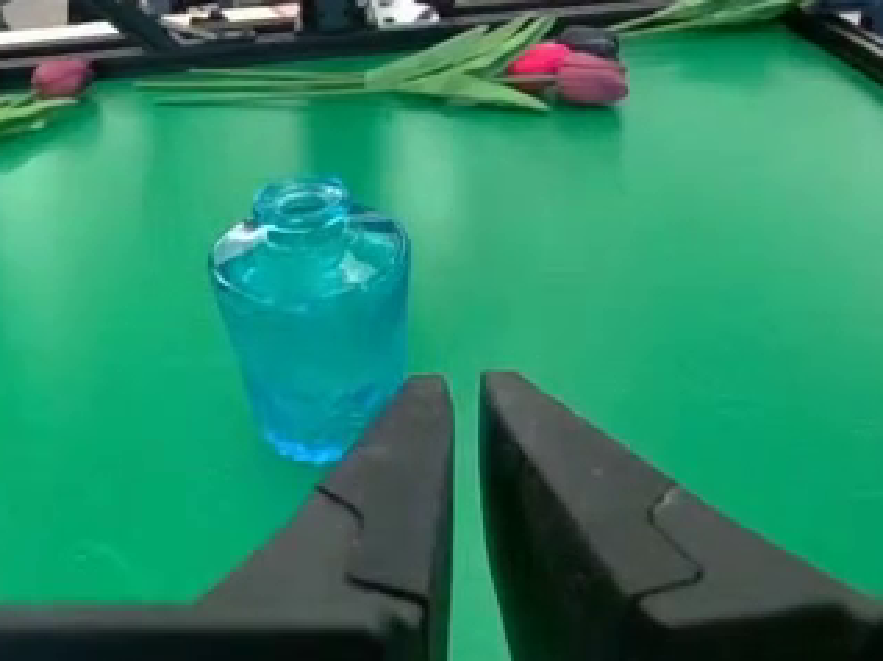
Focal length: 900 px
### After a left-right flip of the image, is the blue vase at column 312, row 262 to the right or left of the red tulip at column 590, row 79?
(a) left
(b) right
b

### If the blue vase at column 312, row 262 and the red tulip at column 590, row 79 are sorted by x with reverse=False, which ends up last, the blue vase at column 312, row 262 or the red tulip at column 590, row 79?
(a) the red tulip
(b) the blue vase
a

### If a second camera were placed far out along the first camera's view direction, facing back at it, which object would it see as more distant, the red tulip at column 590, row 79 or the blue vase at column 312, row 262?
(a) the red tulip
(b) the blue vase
b

